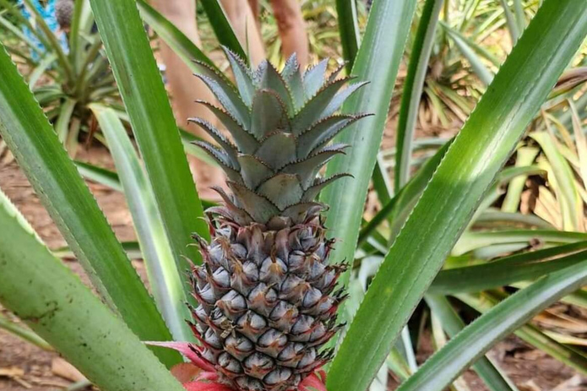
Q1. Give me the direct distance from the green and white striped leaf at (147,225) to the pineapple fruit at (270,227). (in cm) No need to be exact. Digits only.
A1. 18

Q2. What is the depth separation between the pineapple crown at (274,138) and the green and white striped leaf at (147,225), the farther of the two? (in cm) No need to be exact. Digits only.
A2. 17

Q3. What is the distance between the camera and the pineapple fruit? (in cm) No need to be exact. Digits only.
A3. 58

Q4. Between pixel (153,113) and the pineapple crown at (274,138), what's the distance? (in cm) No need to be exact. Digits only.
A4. 14

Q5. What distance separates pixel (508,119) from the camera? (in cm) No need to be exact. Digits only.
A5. 61

